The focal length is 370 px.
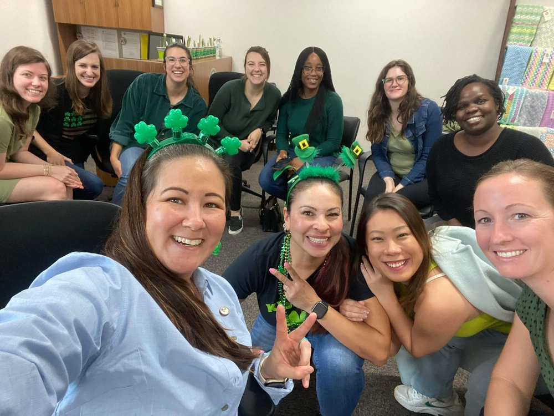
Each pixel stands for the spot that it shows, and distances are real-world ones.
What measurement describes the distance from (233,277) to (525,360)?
0.98 metres

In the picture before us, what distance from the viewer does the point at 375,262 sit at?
1.32 metres

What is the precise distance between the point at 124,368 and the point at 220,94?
100 inches

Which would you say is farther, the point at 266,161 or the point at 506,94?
the point at 506,94

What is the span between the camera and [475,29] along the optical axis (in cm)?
399

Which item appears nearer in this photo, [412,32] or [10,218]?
[10,218]

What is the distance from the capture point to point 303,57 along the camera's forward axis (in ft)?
8.76

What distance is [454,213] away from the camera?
200 cm

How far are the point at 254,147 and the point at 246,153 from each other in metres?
0.09

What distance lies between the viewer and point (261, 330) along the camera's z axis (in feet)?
5.08

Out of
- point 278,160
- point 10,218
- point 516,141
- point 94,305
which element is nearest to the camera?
point 94,305

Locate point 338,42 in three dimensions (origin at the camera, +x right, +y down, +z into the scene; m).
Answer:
(0.73, -1.95, 4.37)

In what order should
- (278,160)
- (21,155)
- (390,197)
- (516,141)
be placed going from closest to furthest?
(390,197)
(516,141)
(21,155)
(278,160)

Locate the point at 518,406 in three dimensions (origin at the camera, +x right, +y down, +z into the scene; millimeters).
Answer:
(677, 555, 1032)

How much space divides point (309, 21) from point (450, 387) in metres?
4.07

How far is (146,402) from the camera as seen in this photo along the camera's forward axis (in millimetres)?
659

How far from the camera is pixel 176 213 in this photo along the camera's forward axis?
802 millimetres

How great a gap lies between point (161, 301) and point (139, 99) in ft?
7.60

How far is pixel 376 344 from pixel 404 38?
3948mm

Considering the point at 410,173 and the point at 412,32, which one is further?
the point at 412,32

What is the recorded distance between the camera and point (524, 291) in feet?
3.54

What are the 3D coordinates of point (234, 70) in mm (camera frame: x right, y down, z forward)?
(-546, -1774, 4750)

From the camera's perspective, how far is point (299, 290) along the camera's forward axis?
4.25 ft
